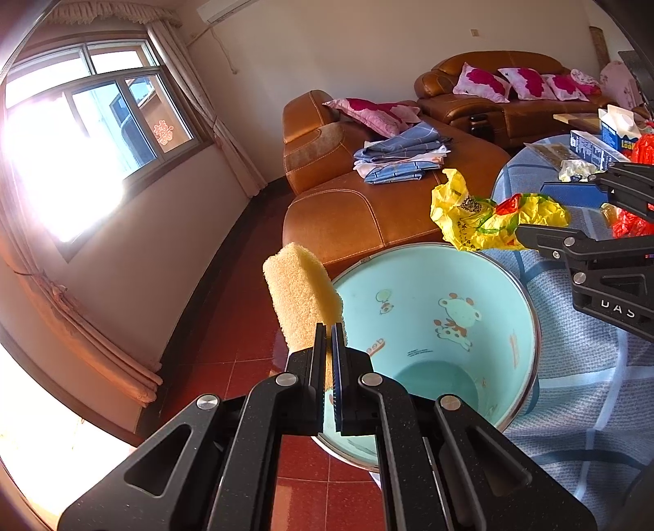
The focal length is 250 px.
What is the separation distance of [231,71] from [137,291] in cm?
224.4

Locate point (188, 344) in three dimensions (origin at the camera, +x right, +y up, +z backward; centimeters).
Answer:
(-83.0, -45.4, -129.5)

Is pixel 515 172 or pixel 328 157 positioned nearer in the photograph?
pixel 515 172

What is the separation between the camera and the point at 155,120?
5.201ft

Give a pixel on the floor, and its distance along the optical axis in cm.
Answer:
(229, 326), 129.5 cm

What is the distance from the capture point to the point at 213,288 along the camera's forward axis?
1.67 metres

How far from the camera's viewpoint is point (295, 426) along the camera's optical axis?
0.07 meters

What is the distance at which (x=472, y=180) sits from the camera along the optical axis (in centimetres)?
70.9

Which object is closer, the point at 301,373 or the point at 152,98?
the point at 301,373

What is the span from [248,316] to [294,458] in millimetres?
807

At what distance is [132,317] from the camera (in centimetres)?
100.4

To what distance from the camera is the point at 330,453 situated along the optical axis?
0.14 m

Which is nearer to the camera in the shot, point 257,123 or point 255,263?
point 255,263

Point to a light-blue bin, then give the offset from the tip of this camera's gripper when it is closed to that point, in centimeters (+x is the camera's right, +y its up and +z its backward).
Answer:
[408,278], offset (9.4, 2.3, -15.1)

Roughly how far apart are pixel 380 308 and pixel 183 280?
152.6 centimetres

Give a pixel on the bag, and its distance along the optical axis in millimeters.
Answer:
[490, 216], 142 millimeters

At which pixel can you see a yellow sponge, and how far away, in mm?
(298,294), 139 mm

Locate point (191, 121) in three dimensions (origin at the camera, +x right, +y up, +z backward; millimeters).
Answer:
(-1287, 1381, -1827)

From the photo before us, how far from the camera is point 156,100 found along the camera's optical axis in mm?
1592

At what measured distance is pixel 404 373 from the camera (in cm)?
36.2

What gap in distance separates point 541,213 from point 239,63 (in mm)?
2802
